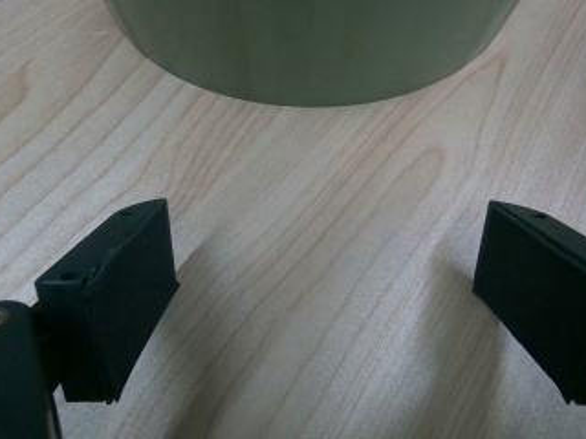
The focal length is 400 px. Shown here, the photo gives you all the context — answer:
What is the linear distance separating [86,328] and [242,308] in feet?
0.137

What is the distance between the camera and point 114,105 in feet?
0.422

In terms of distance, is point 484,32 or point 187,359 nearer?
point 187,359

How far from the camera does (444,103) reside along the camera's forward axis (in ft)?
0.422

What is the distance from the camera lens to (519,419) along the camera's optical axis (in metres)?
0.088

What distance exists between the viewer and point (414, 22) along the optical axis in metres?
0.103

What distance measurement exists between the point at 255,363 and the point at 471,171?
82 millimetres

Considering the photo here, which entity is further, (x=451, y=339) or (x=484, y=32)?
(x=484, y=32)

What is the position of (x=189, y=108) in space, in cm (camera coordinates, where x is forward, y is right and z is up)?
(12.8, -3.3, 3.6)

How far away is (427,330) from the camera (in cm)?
9.7

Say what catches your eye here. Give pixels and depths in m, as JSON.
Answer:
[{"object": "green bucket", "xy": [308, 46], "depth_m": 0.107}]

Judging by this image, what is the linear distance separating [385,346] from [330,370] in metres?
0.014

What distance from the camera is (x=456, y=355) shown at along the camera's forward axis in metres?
0.094

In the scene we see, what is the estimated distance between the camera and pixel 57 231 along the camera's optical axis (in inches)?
4.28

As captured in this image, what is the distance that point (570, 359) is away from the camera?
6.4 centimetres

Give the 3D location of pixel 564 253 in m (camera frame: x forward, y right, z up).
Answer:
(0.066, 0.045, -0.006)

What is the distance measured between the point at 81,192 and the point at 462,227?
108mm
